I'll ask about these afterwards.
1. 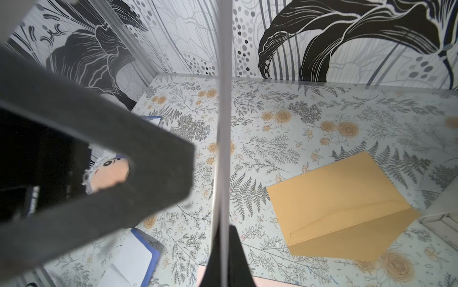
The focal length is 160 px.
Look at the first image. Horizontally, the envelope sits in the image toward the right.
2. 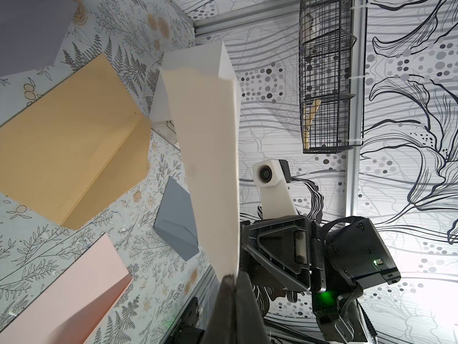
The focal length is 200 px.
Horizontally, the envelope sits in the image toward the left.
